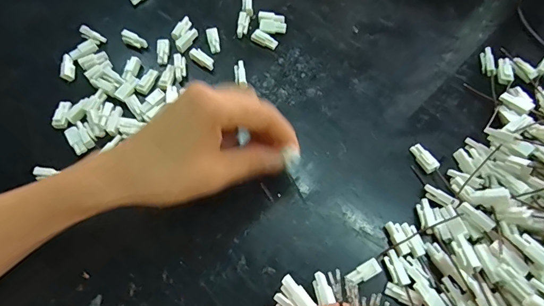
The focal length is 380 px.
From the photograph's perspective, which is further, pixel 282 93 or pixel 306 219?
pixel 282 93

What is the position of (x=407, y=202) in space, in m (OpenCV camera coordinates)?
(0.106, 0.038, 0.298)

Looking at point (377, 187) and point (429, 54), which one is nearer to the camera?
point (377, 187)

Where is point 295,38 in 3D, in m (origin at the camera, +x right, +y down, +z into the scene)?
(0.023, -0.111, 0.371)

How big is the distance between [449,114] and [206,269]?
23.9 centimetres

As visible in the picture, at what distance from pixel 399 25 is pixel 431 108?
0.10 metres

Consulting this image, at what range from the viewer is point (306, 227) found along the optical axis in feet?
0.96

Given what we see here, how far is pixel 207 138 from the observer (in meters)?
0.23

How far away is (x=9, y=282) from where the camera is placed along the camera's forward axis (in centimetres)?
30.0

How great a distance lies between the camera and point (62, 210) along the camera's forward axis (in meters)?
0.23

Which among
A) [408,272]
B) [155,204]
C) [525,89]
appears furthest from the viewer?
[525,89]

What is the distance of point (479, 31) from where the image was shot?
1.210ft

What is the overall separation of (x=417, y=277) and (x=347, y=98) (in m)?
0.16

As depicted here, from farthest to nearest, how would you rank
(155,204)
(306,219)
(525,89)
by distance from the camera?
(525,89) > (306,219) > (155,204)

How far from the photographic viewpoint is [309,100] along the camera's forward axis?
34.2 centimetres

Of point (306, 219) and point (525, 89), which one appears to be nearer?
point (306, 219)

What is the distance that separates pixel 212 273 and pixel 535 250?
214 mm

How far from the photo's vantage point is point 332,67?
0.36 metres

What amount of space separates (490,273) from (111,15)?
406 mm

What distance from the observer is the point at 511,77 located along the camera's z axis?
1.101 ft

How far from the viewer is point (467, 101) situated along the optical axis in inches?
13.23

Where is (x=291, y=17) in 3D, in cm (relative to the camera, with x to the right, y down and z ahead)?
(1.9, -13.5, 38.1)

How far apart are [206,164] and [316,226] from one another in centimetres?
10.5
